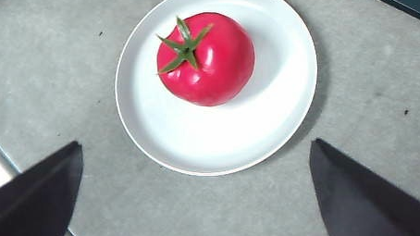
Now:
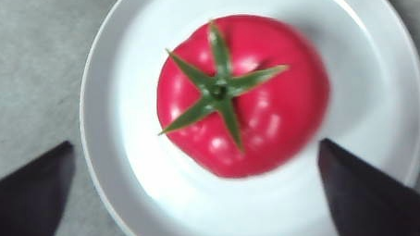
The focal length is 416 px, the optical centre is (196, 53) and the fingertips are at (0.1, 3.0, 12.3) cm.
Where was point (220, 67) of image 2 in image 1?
[185, 38]
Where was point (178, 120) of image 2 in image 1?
[165, 68]
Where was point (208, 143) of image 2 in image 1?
[186, 80]
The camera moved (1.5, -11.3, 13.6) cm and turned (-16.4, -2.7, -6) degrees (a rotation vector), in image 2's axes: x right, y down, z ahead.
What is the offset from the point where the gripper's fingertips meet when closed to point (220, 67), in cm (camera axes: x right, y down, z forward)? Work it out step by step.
Match in image 1: (185, 38)
Lens distortion: small
With the camera's turn undone = (185, 38) rotated by (16.4, 2.7, 6) degrees = (213, -86)
Shift in y = -86 - 67 = -153 px
Pixels from centre = -86 - 53 = -139 px
Depth = (focal length * move down - pixels from centre * move ahead) / shift = (416 * (-11.3) - (-139) * 13.6) / (-153) = (-4700.8 - (-1890.4)) / (-153) = -2810.4 / (-153) = 18.4 cm
Right of the camera = (x - centre x) * depth / focal length = (220 - 196) * 18.4 / 416 = 1.1 cm
Down from the camera = (y - centre y) * depth / focal length = (67 - 53) * 18.4 / 416 = 0.6 cm
From the fingertips = (right, down, depth) - fingertips = (1.1, 0.6, 18.4) - (0.1, 3.0, 12.3) = (1.0, -2.4, 6.1) cm
If I closed now, would that point be between the fingertips? no
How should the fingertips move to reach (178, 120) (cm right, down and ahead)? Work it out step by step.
Match in image 1: (165, 68)
Lens distortion: small
With the camera's turn undone = (165, 68) rotated by (16.4, 2.7, 6) degrees = (189, -55)
Shift in y = -55 - 120 = -175 px
Pixels from centre = -55 - 53 = -108 px
Depth = (focal length * move down - pixels from centre * move ahead) / shift = (416 * (-11.3) - (-108) * 13.6) / (-175) = (-4700.8 - (-1468.8)) / (-175) = -3232 / (-175) = 18.5 cm
Right of the camera = (x - centre x) * depth / focal length = (178 - 196) * 18.5 / 416 = -0.8 cm
Down from the camera = (y - centre y) * depth / focal length = (120 - 53) * 18.5 / 416 = 3.0 cm
From the fingertips = (right, down, depth) - fingertips = (-0.8, 3.0, 18.5) - (0.1, 3.0, 12.3) = (-0.9, 0.0, 6.2) cm
If I closed now, would that point be between the fingertips? no
